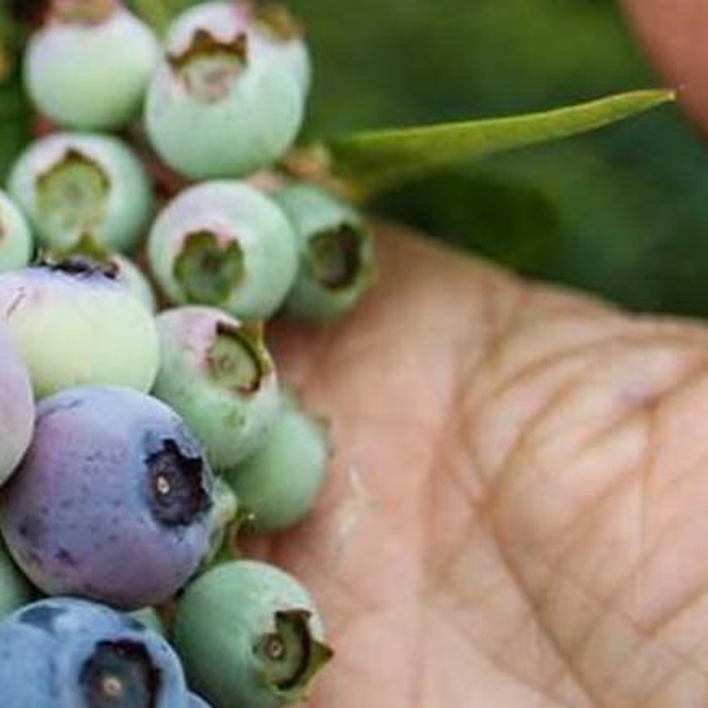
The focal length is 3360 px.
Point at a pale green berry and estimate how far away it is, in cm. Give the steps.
Location: (249, 637)
Edges: (209, 570), (287, 707)
Size in pixels = sqrt((287 - 209)**2 + (707 - 570)**2) = 158 px
Physical size ~ 1.1 cm
Distance = focal length * physical size / size in pixels = 3360 * 1.1 / 158 = 23.4 cm
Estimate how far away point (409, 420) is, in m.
0.30
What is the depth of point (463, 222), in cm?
31.5
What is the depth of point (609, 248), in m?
0.34
